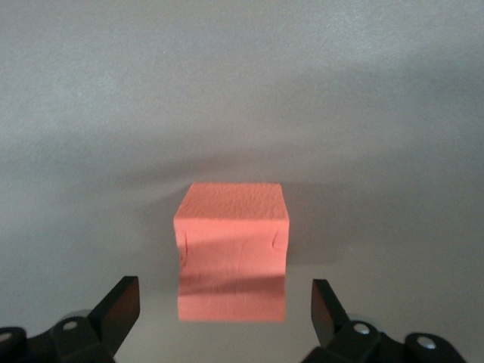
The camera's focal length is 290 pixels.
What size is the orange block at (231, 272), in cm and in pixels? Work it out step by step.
Actual size ≈ 8.1 cm
Edge pixels: (231, 183), (231, 321)
Size in pixels = 321 - 183 = 138 px
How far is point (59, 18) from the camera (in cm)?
16.7
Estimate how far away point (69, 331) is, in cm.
10.0
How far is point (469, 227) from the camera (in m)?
0.20
